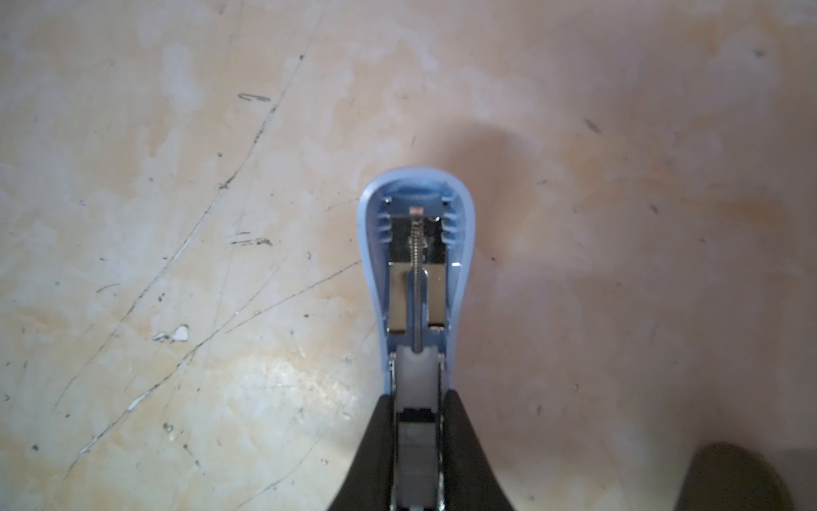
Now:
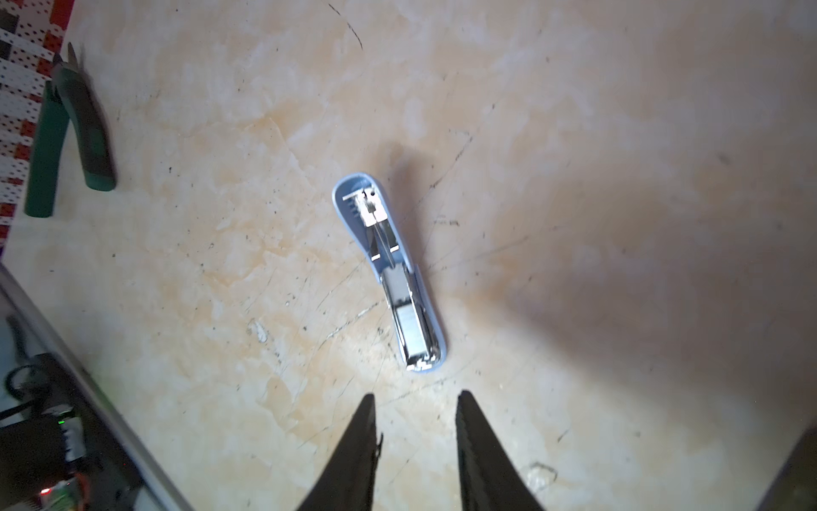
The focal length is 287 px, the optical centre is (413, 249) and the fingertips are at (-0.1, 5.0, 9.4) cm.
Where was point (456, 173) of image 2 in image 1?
[258, 164]
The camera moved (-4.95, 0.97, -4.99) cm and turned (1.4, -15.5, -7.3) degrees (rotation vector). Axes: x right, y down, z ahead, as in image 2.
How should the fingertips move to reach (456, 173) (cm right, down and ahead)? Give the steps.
In image 1: (258, 164)
Lens distortion: small
Corrected for the turn = (258, 164) rotated by (-1.4, 15.5, 7.3) degrees = (358, 167)
Shift in x = 358 − 456 = -98 px
Pixels from centre = 358 − 413 = -55 px
Depth = (focal length × move right − pixels from centre × move ahead) ÷ shift = (287 × (-4.95) − (-55) × (-4.99)) ÷ (-98) = (-1420.65 − 274.45) ÷ (-98) = -1695.1 ÷ (-98) = 17.3 cm
Right of the camera ≈ 2.6 cm
Down from the camera ≈ -4.3 cm
From the fingertips = (right, down, depth) − fingertips = (2.6, -4.3, 17.3) − (-0.1, 5.0, 9.4) = (2.7, -9.3, 7.9) cm
Is that point where the fingertips would close? no
